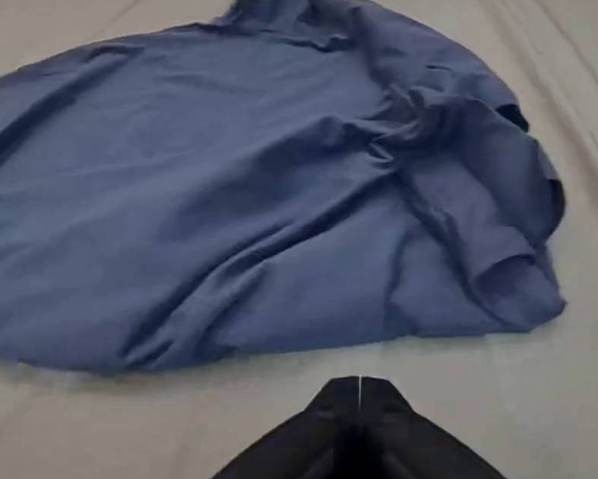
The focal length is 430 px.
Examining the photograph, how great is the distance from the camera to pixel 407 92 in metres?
0.263

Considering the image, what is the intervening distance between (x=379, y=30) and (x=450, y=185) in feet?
0.490

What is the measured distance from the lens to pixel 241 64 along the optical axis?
1.134ft

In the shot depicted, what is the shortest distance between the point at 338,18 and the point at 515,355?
30.0 centimetres

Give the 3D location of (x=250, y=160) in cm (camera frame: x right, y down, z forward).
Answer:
(-2.9, -4.6, 24.8)

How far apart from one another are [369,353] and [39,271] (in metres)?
0.210

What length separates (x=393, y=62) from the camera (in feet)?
0.943

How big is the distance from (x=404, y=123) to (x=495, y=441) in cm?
18.8

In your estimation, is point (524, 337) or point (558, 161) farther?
point (558, 161)

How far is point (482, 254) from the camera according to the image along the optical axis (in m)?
0.203

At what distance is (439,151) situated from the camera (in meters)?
0.246

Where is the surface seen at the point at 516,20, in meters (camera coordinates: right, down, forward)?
(0.203, -0.208, 0.339)

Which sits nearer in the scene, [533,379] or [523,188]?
[533,379]

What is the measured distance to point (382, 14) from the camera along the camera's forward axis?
1.008 ft

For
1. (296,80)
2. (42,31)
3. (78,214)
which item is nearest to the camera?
(78,214)

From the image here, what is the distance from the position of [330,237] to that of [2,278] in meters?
0.222

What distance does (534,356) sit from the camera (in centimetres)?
17.5

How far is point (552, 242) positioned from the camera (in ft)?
0.680

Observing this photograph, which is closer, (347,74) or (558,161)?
(558,161)

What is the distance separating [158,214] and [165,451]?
13.7 cm

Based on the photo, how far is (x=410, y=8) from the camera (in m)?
0.369

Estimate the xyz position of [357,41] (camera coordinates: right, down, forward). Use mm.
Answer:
(45, -161, 325)

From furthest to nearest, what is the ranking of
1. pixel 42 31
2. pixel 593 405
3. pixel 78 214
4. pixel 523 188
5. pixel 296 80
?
pixel 42 31, pixel 296 80, pixel 78 214, pixel 523 188, pixel 593 405
